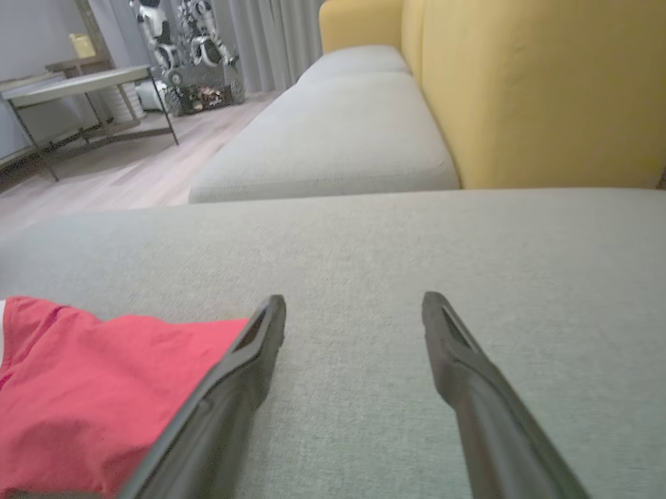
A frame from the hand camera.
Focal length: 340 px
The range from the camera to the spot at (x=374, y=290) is 30 cm.
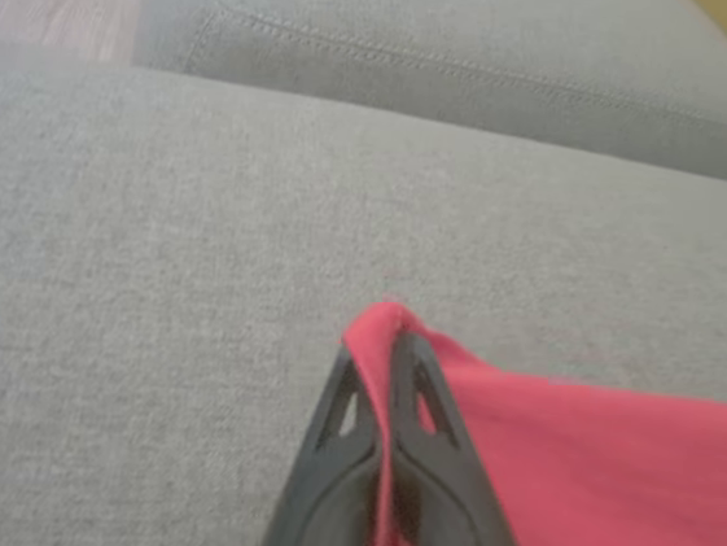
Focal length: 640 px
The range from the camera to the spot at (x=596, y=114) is 48 cm.
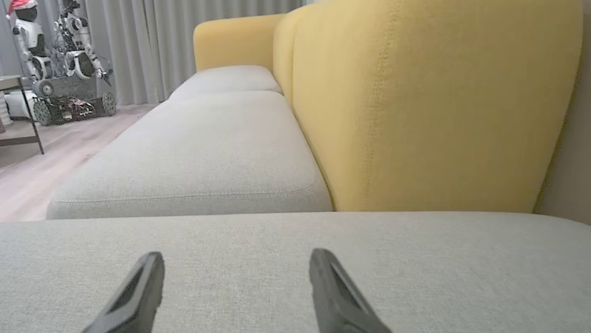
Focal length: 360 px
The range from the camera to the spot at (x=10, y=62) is 342 cm.
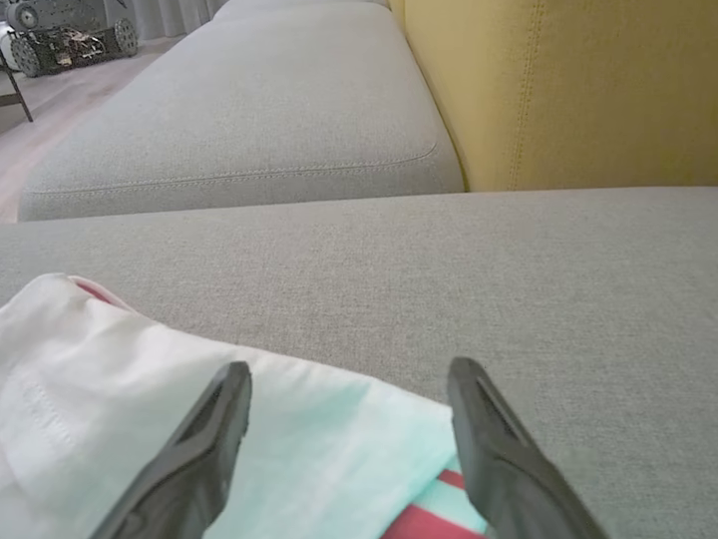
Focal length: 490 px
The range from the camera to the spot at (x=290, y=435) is 14 cm.
